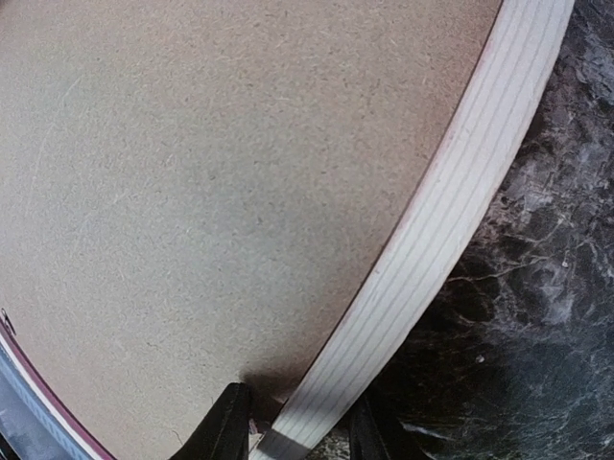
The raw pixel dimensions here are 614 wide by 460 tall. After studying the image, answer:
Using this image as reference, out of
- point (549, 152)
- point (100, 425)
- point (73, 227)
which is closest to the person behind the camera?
point (549, 152)

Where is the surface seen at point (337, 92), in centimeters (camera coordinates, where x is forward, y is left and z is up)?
(7.7, -1.0, 3.5)

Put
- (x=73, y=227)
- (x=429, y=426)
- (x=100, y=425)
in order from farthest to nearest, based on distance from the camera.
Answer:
1. (x=100, y=425)
2. (x=73, y=227)
3. (x=429, y=426)

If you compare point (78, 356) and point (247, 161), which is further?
point (78, 356)

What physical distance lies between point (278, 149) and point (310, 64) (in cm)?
2.4

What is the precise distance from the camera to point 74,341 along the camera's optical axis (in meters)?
0.130

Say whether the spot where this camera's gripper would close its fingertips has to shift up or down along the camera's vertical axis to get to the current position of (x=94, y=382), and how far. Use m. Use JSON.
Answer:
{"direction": "down", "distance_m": 0.024}

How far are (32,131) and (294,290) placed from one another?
5.79 inches

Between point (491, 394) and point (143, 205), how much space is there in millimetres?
126

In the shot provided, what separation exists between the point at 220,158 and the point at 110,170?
47mm

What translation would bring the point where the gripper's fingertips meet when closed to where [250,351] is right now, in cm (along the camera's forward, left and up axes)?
(0.3, 1.5, 1.5)

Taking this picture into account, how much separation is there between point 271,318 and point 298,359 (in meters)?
0.015

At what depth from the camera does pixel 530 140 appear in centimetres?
6.6

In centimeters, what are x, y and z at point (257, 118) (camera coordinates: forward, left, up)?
(8.4, 1.1, 3.0)

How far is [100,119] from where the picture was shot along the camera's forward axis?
0.101 meters

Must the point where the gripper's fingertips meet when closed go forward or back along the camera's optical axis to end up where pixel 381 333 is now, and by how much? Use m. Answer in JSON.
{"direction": "back", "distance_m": 0.021}

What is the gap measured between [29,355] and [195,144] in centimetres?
19.4

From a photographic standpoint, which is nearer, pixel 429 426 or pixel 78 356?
pixel 429 426

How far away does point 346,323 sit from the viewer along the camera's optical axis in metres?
0.075

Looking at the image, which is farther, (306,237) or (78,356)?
(78,356)

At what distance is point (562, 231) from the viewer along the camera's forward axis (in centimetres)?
6.7

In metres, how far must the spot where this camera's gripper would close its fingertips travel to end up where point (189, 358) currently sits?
0.041

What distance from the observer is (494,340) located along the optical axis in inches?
3.07

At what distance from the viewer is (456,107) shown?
0.069 m

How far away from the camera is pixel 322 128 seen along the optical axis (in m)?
0.080

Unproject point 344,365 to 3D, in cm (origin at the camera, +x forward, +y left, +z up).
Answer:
(7.7, -1.2, -3.4)

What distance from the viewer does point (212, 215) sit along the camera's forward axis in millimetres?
93
